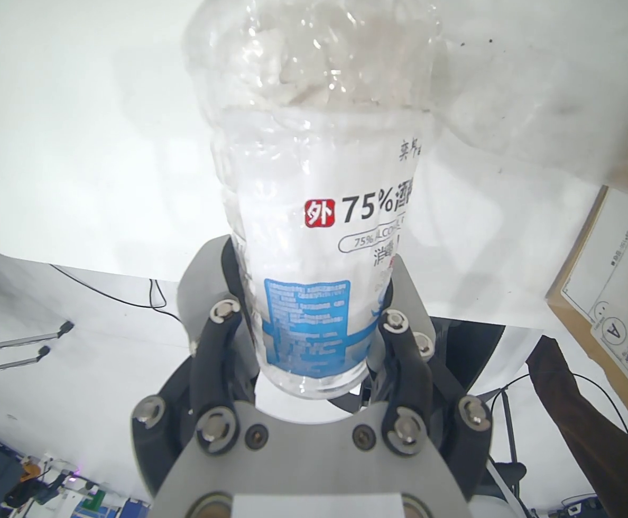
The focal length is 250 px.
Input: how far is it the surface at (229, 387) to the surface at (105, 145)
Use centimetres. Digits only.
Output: 16.0
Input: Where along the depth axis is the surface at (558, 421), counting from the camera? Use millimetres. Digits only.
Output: 697
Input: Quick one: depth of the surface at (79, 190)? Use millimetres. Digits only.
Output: 160
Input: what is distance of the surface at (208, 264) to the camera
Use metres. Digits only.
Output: 0.108
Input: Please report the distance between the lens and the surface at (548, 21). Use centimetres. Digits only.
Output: 9.5
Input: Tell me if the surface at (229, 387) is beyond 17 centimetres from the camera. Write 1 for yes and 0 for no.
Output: 0
